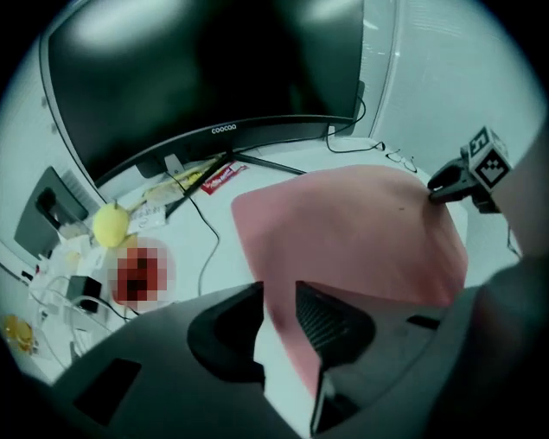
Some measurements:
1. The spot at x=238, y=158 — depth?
299 mm.
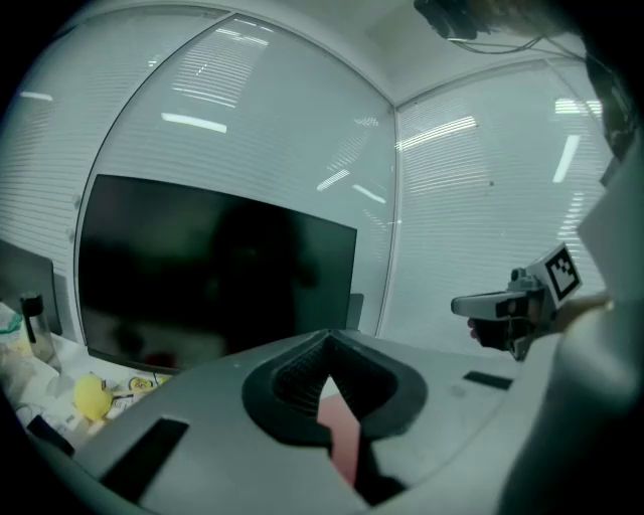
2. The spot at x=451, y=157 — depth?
543 mm.
